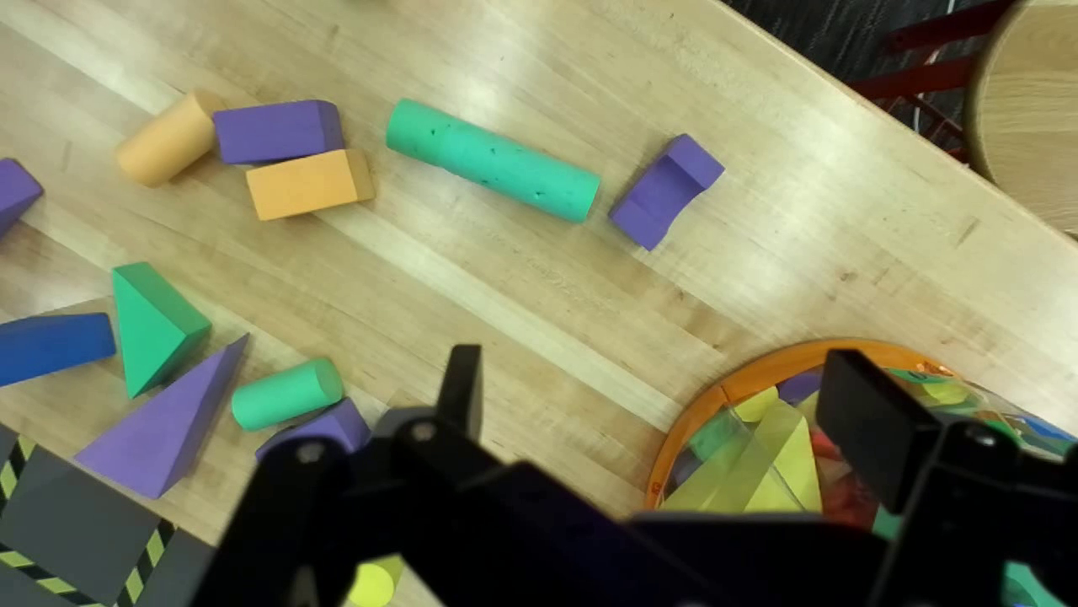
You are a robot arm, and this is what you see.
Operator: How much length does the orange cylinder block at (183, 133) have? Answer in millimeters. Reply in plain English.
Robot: From one end to the other, the orange cylinder block at (183, 133) is roughly 86 mm.
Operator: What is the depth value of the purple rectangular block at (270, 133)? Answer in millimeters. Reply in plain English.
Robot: The estimated depth of the purple rectangular block at (270, 133) from the camera is 443 mm.
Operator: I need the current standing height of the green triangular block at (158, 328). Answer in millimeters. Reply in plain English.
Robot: As it sits, the green triangular block at (158, 328) is 36 mm tall.
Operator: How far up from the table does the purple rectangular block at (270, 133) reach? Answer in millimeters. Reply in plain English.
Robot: The purple rectangular block at (270, 133) stands 33 mm high.
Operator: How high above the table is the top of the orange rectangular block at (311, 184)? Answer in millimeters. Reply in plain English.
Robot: The top of the orange rectangular block at (311, 184) is 34 mm above the table.
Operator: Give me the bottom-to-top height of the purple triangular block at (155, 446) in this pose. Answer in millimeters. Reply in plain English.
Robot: In this pose, the height of the purple triangular block at (155, 446) is 39 mm.
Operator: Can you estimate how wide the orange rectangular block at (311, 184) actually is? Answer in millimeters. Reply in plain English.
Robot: The orange rectangular block at (311, 184) is approximately 38 mm in width.
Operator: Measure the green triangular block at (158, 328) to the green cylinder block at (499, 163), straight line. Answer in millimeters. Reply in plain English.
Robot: The 3D distance between the green triangular block at (158, 328) and the green cylinder block at (499, 163) comes to 288 mm.
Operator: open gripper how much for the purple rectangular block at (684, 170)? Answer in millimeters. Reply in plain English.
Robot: In reality, the purple rectangular block at (684, 170) is 39 mm wide.
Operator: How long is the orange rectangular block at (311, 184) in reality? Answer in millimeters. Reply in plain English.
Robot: Judging from the image, the orange rectangular block at (311, 184) is about 86 mm long.
